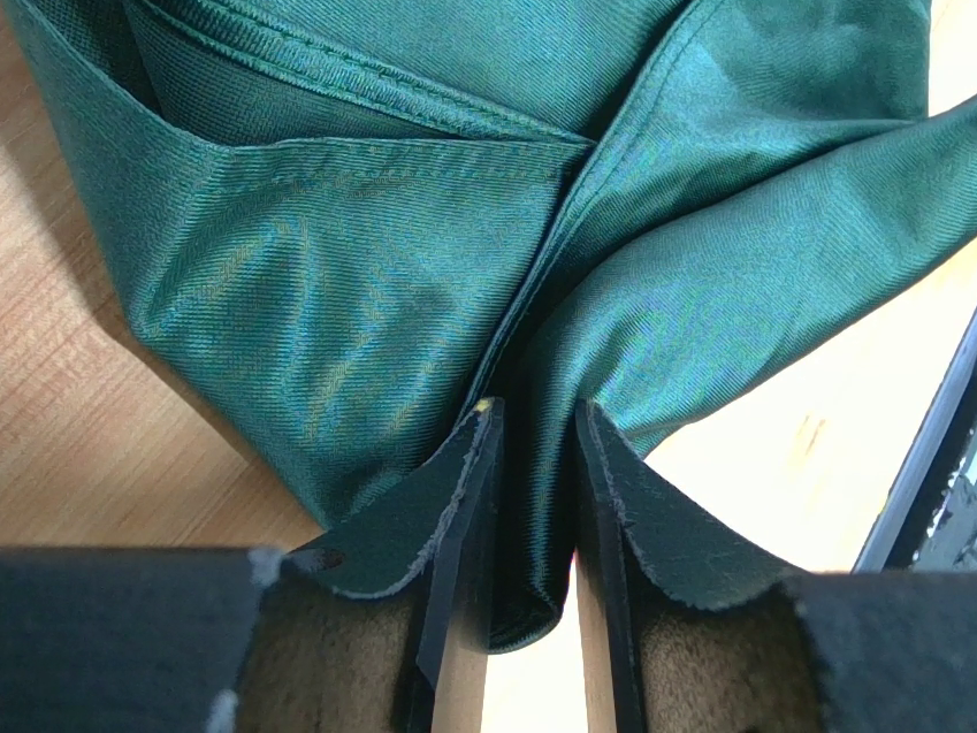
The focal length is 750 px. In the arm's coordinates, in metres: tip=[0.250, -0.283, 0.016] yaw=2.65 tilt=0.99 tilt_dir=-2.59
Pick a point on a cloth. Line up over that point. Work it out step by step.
Cloth: at (516, 153)
Spot straight below the gripper: (505, 412)
Gap right in the picture ≈ 0.000 m
Gap up in the picture ≈ 0.053 m
Picture right, in the arm's axes = (cos(yaw), sin(yaw)) = (cos(2.65), sin(2.65)) = (-0.882, 0.472)
Picture up, in the arm's axes = (-sin(yaw), cos(yaw)) = (-0.472, -0.882)
Move = gap right × picture right + gap up × picture up = 0.000 × (-0.882, 0.472) + 0.053 × (-0.472, -0.882) = (-0.025, -0.047) m
Goal = tip + move = (0.250, -0.283) + (-0.025, -0.047) = (0.225, -0.330) m
Distance to move = √((-0.025)² + (-0.047)²) = 0.053 m
Lined up to begin with (within 0.02 m)? 0.053 ≥ 0.02, so no
